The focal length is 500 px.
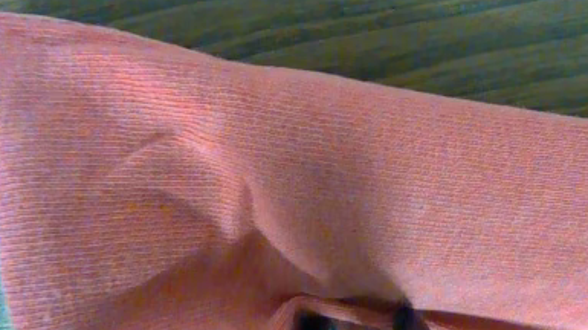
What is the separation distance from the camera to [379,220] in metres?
0.084

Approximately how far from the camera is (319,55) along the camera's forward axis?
3.63 inches

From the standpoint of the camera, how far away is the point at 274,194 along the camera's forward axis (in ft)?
0.280

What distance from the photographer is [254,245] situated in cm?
9.0

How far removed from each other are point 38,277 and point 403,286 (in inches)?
2.37

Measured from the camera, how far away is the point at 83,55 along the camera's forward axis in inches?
3.34

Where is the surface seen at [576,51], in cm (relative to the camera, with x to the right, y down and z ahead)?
(5.3, -2.2, 8.6)

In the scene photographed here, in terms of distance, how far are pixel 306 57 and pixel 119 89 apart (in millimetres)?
32

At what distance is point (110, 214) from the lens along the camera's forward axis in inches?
3.40

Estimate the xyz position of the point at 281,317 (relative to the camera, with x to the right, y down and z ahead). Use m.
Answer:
(-0.002, 0.028, 0.093)

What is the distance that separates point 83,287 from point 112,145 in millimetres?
23

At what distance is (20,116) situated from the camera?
8.5 cm

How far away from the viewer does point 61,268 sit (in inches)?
3.32

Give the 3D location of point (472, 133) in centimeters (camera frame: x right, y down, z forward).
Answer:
(3.0, -0.5, 8.0)

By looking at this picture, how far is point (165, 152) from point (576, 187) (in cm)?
7.0

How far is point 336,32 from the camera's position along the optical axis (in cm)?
9.1

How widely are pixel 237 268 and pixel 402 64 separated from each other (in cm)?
4.8

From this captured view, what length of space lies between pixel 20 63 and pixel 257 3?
39 mm
